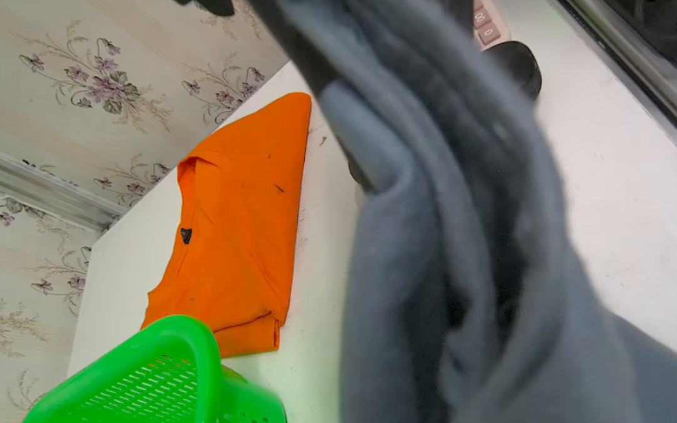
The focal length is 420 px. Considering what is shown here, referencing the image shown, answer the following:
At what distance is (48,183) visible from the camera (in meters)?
0.767

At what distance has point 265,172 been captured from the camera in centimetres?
46.3

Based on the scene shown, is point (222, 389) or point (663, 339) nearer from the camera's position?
point (663, 339)

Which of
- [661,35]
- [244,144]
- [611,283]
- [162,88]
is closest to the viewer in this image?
[611,283]

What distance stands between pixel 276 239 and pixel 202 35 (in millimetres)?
369

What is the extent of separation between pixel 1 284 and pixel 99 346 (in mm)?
188

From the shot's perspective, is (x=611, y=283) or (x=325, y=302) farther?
(x=325, y=302)

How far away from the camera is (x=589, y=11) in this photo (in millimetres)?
297

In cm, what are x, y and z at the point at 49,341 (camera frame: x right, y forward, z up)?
(-39.4, 65.8, -17.4)

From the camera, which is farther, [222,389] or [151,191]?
[151,191]

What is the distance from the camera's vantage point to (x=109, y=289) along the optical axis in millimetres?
635

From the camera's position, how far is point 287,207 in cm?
42.3

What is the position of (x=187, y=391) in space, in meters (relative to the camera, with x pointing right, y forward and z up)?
(-0.116, 0.351, -0.135)

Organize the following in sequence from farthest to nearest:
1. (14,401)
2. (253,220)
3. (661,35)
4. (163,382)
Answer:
1. (14,401)
2. (253,220)
3. (163,382)
4. (661,35)

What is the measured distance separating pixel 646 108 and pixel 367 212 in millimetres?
268

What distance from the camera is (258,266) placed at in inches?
16.01

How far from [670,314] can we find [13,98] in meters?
0.801

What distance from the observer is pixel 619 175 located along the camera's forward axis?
234 mm

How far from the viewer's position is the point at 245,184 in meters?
0.482

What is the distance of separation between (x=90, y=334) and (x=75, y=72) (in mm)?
334

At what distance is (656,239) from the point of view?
20.6 cm

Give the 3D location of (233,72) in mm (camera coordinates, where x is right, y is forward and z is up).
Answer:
(-148, 686, 192)

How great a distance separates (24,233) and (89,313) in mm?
179
